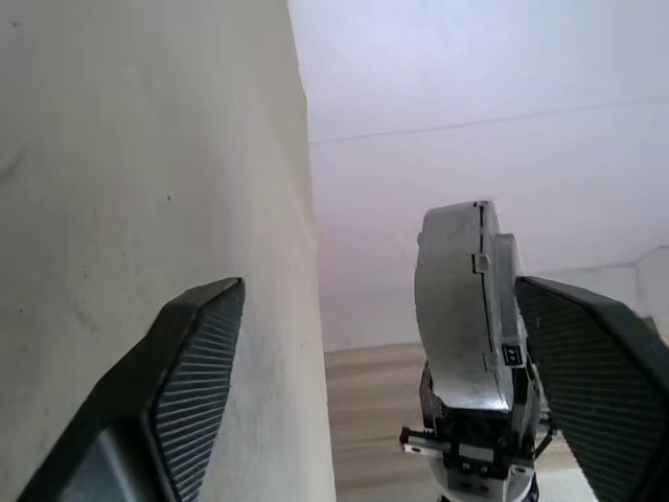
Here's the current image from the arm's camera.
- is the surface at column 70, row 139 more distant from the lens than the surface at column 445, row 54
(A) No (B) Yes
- A
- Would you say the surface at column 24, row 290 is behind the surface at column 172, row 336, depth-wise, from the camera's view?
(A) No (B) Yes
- B
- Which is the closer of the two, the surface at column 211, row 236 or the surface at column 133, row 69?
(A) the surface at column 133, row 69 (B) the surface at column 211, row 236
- A
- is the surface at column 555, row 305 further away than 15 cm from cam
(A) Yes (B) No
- B
